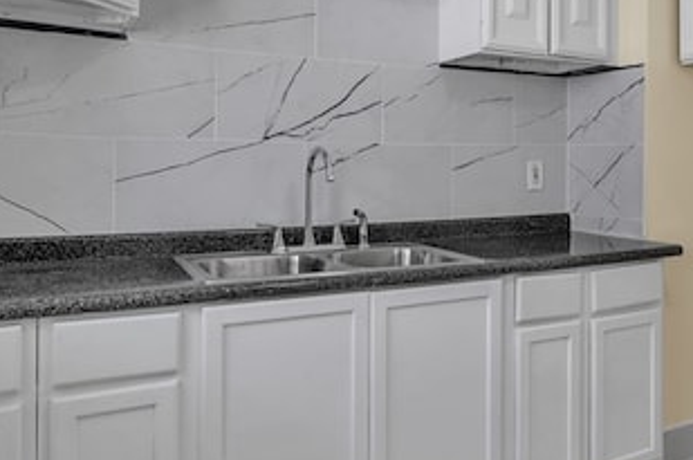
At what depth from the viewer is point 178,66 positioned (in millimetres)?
2243

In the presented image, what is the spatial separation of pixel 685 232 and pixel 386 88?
4.15 ft

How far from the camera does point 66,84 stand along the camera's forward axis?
2.14 meters

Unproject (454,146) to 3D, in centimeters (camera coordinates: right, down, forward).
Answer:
(42, -32, 264)

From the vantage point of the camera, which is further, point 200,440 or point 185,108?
point 185,108

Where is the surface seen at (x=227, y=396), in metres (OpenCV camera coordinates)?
(-0.27, 0.38, 1.76)

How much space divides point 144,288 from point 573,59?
5.50ft

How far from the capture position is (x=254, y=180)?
2.35 meters

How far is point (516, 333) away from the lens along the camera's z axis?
2.08m

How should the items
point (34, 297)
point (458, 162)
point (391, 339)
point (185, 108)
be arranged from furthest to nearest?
point (458, 162), point (185, 108), point (391, 339), point (34, 297)

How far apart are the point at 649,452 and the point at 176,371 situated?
159 centimetres

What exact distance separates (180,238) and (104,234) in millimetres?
208

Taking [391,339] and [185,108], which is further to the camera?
[185,108]

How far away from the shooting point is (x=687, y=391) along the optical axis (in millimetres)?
2645

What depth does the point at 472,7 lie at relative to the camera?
2.34m

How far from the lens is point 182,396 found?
172cm

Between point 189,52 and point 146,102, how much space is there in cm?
20

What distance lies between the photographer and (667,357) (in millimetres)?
2586

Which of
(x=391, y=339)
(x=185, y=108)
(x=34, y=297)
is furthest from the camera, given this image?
(x=185, y=108)

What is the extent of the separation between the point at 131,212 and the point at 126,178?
101 millimetres

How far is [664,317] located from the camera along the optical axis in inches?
101

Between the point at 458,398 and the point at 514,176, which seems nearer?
the point at 458,398

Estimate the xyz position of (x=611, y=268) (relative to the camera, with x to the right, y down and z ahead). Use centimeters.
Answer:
(86, 12, 220)
